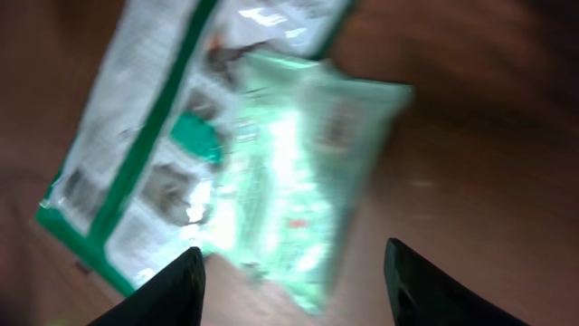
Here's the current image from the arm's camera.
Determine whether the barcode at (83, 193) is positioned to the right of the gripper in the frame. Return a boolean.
False
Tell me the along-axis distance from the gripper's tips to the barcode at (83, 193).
Looks like 113 mm.
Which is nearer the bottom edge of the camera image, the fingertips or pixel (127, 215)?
The fingertips are nearer the bottom of the camera image than pixel (127, 215).
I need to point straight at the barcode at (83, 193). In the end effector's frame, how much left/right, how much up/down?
You'd move 151 mm left and 39 mm down.
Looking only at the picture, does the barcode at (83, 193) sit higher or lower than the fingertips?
The barcode at (83, 193) is higher in the picture.
